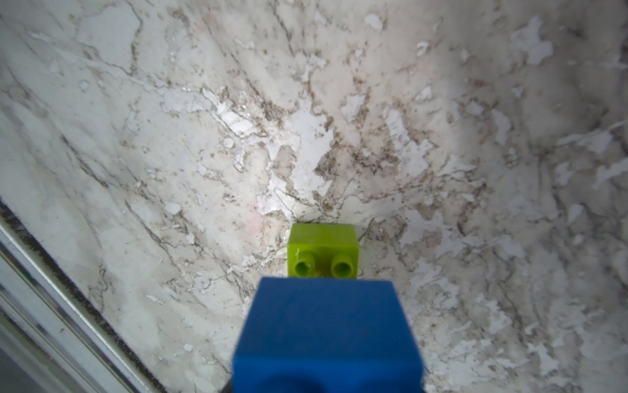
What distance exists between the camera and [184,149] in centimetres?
10.8

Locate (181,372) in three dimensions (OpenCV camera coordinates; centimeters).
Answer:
(-10.2, 12.5, 16.6)

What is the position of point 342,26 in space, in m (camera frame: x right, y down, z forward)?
(0.010, -0.061, 0.085)

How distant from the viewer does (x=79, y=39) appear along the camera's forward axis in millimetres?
96

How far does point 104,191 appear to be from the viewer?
12.1 centimetres

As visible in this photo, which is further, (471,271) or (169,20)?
(471,271)

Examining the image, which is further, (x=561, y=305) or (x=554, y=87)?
(x=561, y=305)

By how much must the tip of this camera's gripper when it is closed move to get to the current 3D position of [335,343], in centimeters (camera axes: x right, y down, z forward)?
(0.4, -1.7, -4.2)

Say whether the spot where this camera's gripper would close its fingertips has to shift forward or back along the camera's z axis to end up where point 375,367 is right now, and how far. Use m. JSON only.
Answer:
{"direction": "back", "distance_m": 0.045}

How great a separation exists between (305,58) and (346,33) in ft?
0.06

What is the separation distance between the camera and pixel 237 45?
91mm

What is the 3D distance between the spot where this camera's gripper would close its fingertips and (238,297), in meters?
0.06

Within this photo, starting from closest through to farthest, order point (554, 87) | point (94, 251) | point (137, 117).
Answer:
point (554, 87) < point (137, 117) < point (94, 251)

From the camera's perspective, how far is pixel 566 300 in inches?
4.48

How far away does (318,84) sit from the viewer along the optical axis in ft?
0.30

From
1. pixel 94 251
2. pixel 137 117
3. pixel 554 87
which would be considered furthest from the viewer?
pixel 94 251

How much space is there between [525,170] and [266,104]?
4.55 inches

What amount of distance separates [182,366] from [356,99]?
0.21 meters

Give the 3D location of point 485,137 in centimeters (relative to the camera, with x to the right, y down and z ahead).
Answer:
(7.1, -2.3, 9.3)

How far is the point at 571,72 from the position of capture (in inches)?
3.24

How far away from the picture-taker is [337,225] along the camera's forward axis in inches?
4.38

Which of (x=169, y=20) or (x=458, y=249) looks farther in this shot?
(x=458, y=249)

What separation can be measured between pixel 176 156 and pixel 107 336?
0.15 m

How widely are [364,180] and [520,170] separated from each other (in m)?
0.07

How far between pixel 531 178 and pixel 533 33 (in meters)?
0.05

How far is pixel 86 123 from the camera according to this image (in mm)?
109

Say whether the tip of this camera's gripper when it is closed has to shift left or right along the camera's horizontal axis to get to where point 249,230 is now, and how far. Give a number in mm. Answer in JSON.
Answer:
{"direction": "left", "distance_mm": 36}
